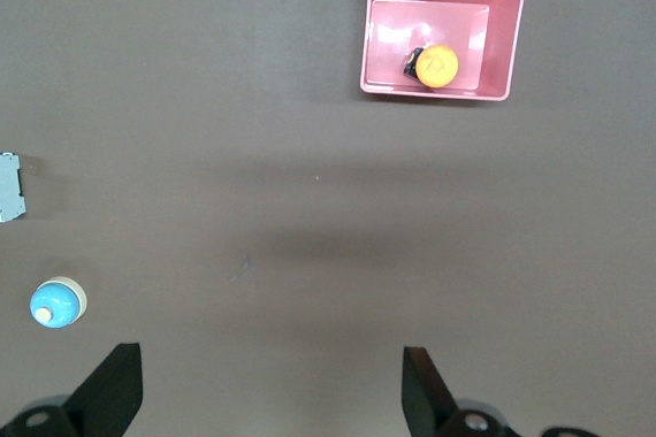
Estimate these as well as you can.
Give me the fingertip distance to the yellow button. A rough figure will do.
Roughly 0.34 m

